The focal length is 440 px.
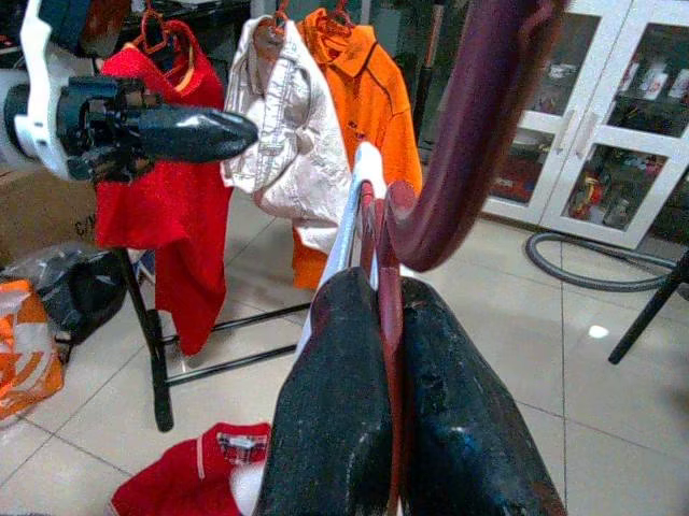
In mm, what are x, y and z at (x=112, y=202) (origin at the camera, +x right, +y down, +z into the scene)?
(-368, -83, 683)

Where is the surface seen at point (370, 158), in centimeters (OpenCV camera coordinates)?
(1.2, -4.4, 19.9)

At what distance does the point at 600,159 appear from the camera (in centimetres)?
145.5

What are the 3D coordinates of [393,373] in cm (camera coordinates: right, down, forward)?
(0.8, 1.9, 6.8)

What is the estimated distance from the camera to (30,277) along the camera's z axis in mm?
1145

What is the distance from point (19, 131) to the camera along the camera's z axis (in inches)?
9.41

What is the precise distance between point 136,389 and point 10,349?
298mm

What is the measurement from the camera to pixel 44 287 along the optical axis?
1.139 metres

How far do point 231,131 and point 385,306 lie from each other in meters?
0.200

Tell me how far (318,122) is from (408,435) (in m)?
0.750

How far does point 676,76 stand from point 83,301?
1.849m

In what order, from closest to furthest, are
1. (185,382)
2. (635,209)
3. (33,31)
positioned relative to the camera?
(33,31), (185,382), (635,209)

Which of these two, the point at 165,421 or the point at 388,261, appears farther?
the point at 165,421

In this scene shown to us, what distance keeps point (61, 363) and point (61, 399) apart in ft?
0.359

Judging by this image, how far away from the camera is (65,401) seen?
107.7 cm

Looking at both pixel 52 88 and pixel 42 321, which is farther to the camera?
pixel 42 321

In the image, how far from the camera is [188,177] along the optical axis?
848mm

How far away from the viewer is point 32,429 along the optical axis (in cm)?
101.9

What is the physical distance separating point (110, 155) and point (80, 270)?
45.66 inches

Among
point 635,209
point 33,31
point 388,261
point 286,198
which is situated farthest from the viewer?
point 635,209

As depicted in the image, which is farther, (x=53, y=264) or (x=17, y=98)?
(x=53, y=264)

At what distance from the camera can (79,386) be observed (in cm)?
111.1

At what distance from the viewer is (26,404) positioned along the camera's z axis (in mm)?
1039
